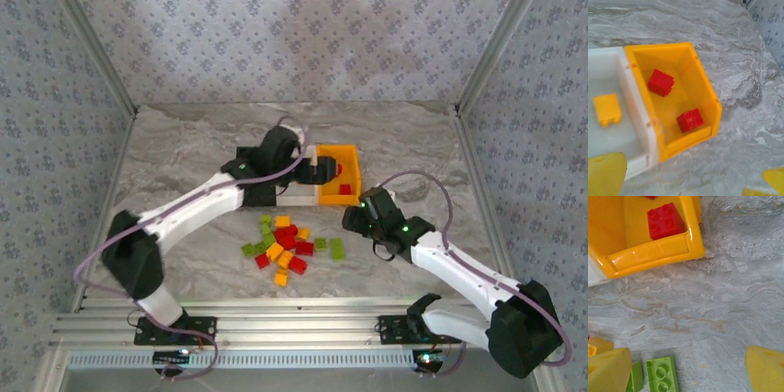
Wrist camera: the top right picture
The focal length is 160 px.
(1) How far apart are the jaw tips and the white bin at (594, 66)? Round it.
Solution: Around 24 centimetres to the white bin at (594, 66).
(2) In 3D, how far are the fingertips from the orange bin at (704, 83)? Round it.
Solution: Looks like 21 centimetres.
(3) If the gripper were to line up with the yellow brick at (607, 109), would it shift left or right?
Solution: The answer is left.
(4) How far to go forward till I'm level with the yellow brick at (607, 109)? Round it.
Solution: About 14 centimetres.
